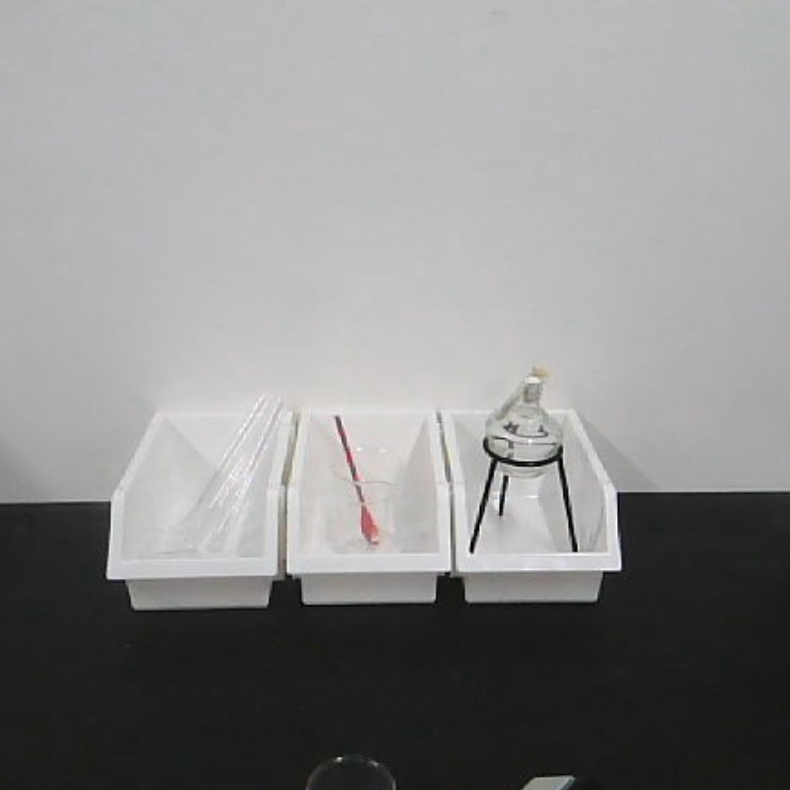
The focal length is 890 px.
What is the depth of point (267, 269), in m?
0.944
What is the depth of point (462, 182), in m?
0.917
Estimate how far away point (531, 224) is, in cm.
93.6
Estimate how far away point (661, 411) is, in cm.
102.6
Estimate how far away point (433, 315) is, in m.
0.969
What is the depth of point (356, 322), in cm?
97.4
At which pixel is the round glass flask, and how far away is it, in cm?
(523, 438), 92.6 cm
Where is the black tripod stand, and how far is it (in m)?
(494, 464), 1.017 m
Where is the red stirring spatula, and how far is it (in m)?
(371, 533), 0.955 m
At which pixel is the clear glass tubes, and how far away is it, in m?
(200, 527), 0.975 m
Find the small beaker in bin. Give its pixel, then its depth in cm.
(384, 505), 99.4 cm
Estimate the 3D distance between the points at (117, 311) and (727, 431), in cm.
70.2
